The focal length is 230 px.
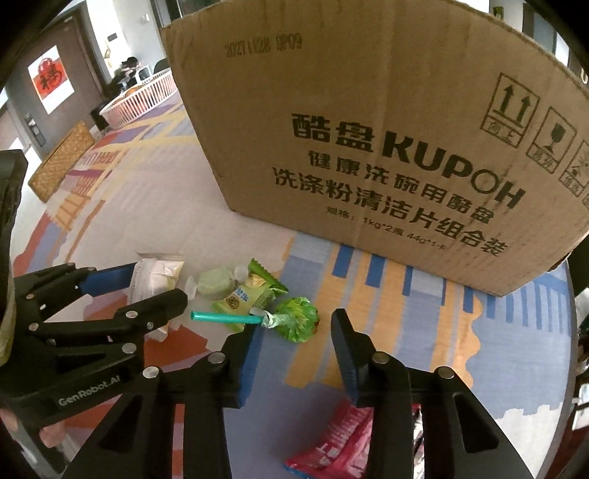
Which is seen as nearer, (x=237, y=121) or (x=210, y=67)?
(x=210, y=67)

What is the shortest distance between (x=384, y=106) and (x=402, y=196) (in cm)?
4.4

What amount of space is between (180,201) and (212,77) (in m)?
0.152

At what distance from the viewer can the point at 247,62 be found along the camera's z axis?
62mm

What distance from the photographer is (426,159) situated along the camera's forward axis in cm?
7.1

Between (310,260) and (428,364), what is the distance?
0.106 metres

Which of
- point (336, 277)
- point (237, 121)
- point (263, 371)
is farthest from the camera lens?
point (336, 277)

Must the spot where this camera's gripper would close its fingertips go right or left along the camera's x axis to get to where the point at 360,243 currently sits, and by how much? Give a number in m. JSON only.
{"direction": "right", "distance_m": 0.039}

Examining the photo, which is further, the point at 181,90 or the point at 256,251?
the point at 256,251

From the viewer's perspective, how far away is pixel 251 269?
0.459 ft

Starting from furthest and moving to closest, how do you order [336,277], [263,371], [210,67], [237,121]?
[336,277], [263,371], [237,121], [210,67]

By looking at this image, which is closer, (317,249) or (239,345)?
(239,345)

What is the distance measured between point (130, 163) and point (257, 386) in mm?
359

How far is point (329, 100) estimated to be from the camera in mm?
68

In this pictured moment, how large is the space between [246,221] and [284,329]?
3.74 inches

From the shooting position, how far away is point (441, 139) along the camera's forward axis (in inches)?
2.38

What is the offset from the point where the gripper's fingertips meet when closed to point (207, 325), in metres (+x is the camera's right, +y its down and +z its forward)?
(-0.061, 0.011, 0.008)

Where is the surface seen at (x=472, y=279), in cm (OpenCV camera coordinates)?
(11.6, 1.7, 11.7)

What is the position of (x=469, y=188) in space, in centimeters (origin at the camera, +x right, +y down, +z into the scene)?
(6.9, -2.6, 7.0)

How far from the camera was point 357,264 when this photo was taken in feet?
0.491

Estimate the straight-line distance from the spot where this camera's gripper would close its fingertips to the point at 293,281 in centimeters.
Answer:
2.7

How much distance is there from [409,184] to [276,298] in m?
0.101

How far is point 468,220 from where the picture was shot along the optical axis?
83 mm

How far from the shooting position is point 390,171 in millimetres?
84

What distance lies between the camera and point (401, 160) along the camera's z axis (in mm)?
77

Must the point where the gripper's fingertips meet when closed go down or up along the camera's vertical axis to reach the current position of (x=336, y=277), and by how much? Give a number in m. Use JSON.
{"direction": "up", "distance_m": 0.021}

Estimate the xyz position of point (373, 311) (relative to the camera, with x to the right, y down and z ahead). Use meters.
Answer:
(0.047, 0.036, 0.133)
